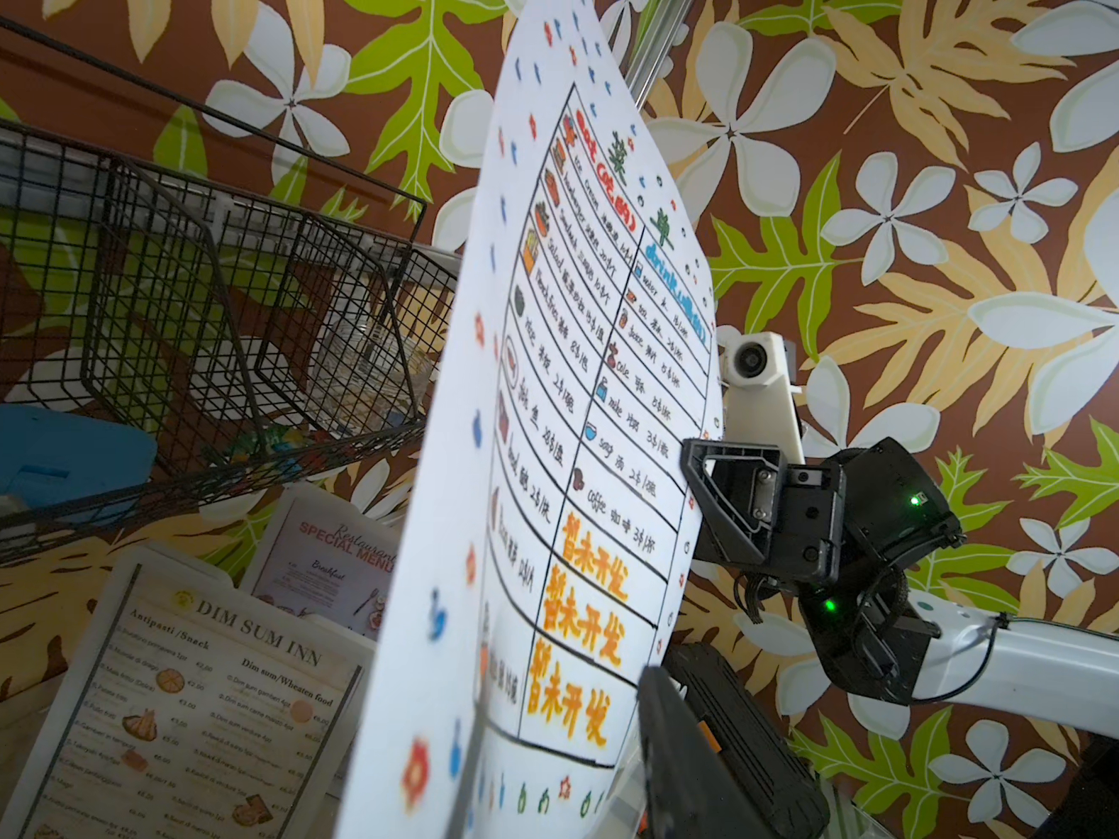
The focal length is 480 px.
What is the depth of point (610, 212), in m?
0.175
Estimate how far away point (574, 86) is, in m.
0.150
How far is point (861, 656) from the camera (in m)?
0.315
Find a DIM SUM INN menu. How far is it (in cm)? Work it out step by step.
Pixel: (198, 728)
Endpoints: (58, 693), (316, 806)
Size in the image = √((316 - 58)² + (806 - 693)²) = 282 px
Actual size ≈ 16.5 cm
Depth = focal length · actual size / size in the image = 480 · 16.5 / 282 = 28.1 cm
